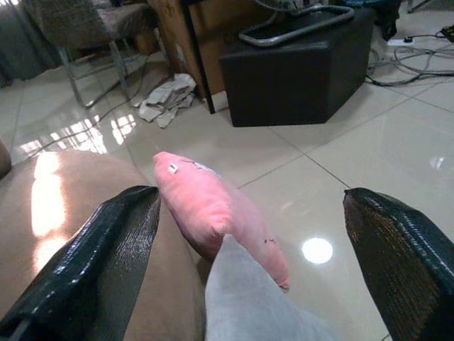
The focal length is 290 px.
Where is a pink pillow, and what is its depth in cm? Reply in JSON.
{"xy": [208, 209], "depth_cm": 46.1}
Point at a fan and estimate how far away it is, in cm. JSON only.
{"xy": [333, 14], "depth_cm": 105.5}
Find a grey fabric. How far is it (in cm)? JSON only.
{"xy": [248, 308], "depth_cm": 31.8}
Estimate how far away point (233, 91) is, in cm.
108.1
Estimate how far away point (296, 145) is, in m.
1.042
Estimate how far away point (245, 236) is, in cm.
51.2
